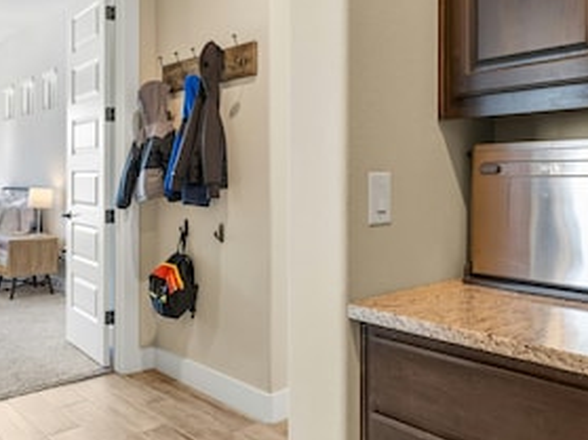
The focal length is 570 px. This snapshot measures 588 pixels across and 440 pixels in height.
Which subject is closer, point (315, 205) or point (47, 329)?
point (315, 205)

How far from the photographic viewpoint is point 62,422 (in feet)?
9.86

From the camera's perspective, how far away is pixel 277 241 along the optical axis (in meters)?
2.79

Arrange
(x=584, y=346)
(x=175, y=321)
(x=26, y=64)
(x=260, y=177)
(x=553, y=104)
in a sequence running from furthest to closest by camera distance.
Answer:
(x=26, y=64) → (x=175, y=321) → (x=260, y=177) → (x=553, y=104) → (x=584, y=346)

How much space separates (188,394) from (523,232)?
8.03 feet

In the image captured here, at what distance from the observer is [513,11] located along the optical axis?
48.3 inches

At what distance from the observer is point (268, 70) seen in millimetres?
2767

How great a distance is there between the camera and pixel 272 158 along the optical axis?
9.03ft

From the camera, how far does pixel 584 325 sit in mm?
1021

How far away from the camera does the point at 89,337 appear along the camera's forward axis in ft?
13.0

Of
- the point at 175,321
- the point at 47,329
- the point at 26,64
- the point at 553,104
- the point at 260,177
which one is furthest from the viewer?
the point at 26,64

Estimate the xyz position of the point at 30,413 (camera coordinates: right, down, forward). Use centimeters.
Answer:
(-131, 97, 314)

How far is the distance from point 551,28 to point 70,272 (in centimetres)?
376

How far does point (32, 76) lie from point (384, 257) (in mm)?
6934

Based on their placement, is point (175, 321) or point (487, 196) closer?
point (487, 196)

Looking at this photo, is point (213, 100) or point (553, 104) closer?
point (553, 104)

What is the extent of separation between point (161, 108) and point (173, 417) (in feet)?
5.52

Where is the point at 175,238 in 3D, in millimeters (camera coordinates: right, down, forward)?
(-670, 101, 3489)

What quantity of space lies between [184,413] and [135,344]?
0.74 m

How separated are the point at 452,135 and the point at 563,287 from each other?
0.47m

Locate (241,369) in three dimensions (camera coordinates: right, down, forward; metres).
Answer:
(-0.24, 0.76, 3.02)

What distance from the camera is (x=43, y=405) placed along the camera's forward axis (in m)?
3.24

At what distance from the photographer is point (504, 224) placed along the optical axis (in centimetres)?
133
